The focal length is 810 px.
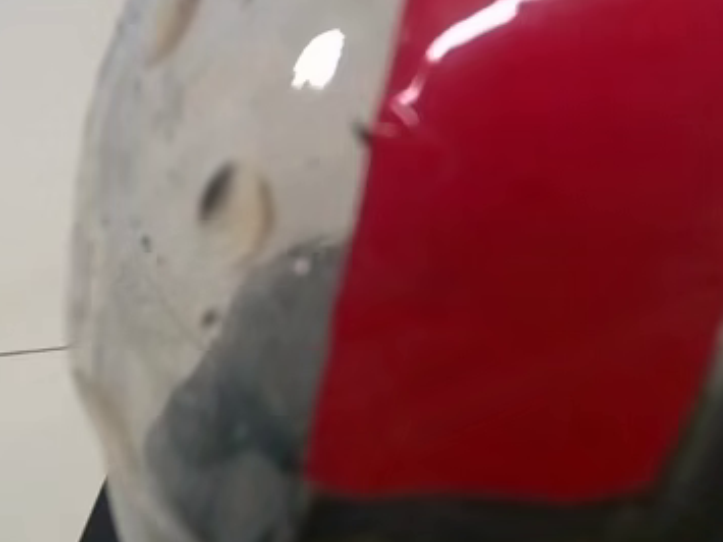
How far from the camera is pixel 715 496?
0.074m

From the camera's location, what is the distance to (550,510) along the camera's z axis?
0.068 m

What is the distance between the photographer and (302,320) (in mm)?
148

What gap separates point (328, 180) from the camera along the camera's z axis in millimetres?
166

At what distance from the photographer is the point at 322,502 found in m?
0.076

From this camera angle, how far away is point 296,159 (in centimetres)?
17.2

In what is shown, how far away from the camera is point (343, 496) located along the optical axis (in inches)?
2.98

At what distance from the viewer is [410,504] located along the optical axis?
69 millimetres

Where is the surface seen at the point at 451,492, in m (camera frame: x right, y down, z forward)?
(0.008, 0.020, 0.073)

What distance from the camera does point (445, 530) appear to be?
0.217ft

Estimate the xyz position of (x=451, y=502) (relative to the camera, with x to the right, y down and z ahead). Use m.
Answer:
(0.008, 0.020, 0.070)
